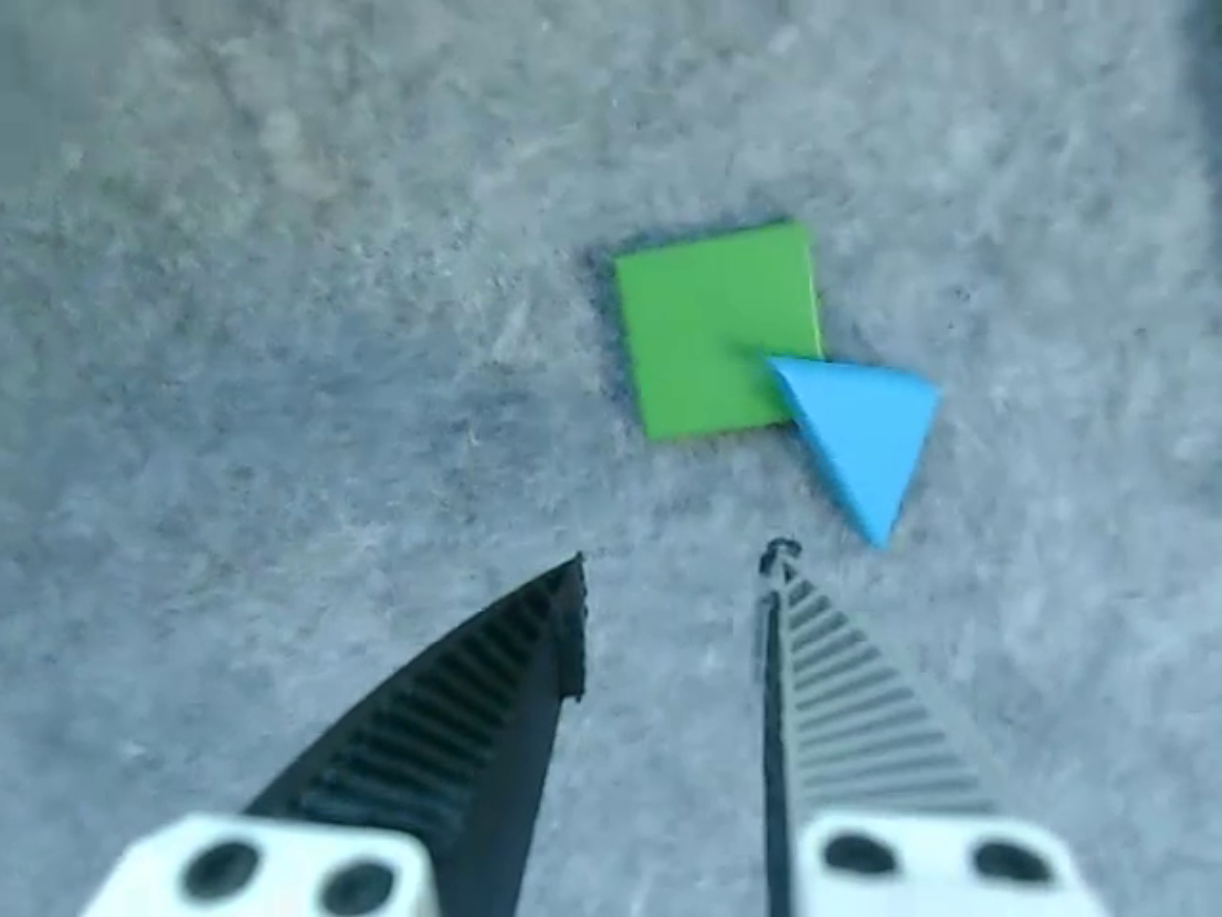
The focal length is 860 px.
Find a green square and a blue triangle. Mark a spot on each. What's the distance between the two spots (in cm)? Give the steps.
Green square: pixel (722, 304), depth ≈ 15.6 cm
Blue triangle: pixel (863, 415), depth ≈ 15.5 cm
Gap in the image plane ≈ 3.2 cm
Depth gap = 15.6 - 15.5 = 0.1 cm
Total distance = √(gap in the image plane² + depth gap²) = √(3.2² + 0.1²) = 3.2 cm
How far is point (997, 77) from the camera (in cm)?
14.9
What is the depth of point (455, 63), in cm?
16.0
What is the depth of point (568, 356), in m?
0.17
